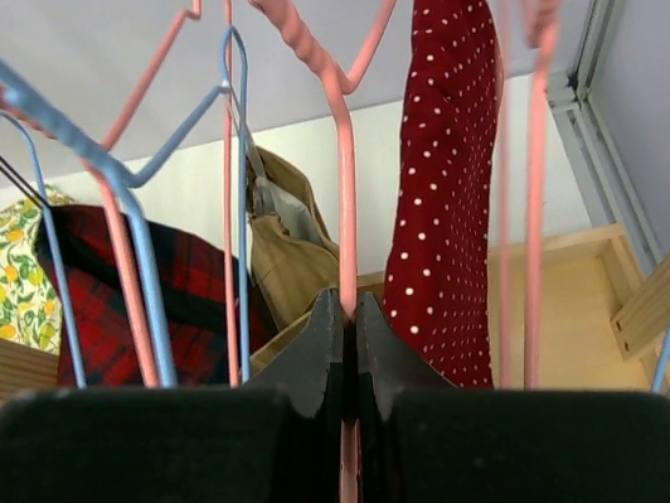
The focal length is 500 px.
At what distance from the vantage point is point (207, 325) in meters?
0.388

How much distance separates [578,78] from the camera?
2.292 ft

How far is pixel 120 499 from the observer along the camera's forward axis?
3.1cm

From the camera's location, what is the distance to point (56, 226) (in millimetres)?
341

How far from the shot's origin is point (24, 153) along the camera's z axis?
30.93 inches

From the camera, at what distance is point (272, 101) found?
72.4 centimetres

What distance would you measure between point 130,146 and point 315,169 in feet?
1.011

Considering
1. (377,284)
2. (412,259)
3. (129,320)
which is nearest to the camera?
(412,259)

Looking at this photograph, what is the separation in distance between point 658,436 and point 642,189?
698 mm

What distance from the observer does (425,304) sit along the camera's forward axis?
0.679ft

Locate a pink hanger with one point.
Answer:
(346, 182)

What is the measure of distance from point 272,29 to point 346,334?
586 millimetres

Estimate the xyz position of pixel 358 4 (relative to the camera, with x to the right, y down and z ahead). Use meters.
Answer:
(0.029, -0.300, 0.588)

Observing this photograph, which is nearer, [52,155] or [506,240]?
[506,240]

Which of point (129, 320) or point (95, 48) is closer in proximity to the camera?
point (129, 320)

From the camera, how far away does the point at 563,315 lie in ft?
1.795

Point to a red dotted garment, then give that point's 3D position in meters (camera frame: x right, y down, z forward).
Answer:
(452, 156), at (0.056, -0.045, 0.232)

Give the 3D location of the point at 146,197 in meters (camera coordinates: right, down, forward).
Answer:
(-0.293, -0.085, 0.778)

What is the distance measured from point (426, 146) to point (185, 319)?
238mm
